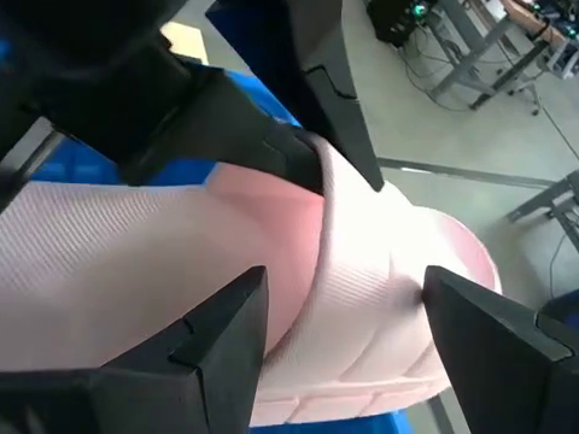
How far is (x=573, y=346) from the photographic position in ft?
0.196

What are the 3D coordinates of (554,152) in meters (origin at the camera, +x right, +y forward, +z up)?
(2.699, 3.790, 0.658)

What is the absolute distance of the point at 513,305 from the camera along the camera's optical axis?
0.076 m

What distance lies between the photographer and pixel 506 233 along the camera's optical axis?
100.80 inches

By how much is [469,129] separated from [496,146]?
30.7 centimetres

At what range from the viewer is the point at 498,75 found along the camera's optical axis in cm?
331.4

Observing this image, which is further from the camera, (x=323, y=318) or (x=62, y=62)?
(x=323, y=318)

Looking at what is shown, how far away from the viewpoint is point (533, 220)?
284.6 cm

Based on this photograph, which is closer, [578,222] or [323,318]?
[323,318]

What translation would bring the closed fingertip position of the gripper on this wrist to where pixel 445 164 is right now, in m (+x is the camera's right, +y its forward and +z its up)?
(1.067, 2.546, 0.383)

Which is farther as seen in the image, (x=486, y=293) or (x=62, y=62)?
(x=486, y=293)

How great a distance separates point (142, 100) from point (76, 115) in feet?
0.044

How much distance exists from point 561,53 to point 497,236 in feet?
8.003

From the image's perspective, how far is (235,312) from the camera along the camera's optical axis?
7.6 cm

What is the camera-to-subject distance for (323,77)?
99 millimetres

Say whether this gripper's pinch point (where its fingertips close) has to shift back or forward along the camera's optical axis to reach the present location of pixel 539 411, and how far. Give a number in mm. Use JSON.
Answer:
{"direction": "back", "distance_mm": 48}

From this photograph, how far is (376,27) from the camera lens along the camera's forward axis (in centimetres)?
321.5

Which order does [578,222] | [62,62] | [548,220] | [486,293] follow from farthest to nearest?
[548,220]
[578,222]
[486,293]
[62,62]

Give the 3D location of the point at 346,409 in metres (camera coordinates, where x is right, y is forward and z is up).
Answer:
(0.017, 0.118, -0.058)

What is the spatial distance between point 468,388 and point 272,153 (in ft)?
0.235

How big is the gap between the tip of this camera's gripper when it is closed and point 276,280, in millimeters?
60

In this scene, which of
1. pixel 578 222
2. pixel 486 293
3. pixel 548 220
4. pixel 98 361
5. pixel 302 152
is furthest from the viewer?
pixel 548 220

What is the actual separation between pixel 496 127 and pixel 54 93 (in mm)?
3974

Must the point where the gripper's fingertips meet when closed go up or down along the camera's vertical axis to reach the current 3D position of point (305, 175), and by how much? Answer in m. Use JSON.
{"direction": "up", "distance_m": 0.030}

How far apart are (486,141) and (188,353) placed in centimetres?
362.0

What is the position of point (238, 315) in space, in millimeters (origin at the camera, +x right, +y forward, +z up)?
(-10, 76, -19)

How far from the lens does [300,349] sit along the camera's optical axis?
0.093 metres
